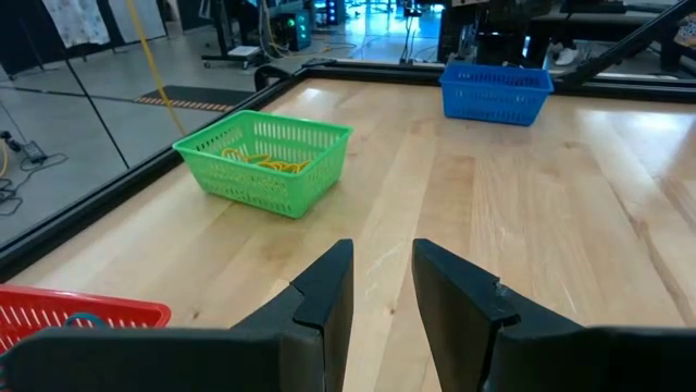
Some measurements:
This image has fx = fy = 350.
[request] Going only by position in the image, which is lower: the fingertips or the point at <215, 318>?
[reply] the point at <215, 318>
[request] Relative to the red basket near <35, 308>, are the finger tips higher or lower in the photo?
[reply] higher
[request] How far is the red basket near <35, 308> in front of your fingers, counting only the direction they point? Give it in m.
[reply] about 0.066 metres
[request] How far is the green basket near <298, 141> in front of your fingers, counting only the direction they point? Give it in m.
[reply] about 0.307 metres
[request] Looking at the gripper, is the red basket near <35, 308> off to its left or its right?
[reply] left
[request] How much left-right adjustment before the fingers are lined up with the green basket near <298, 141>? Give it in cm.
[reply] left: 7.1 centimetres
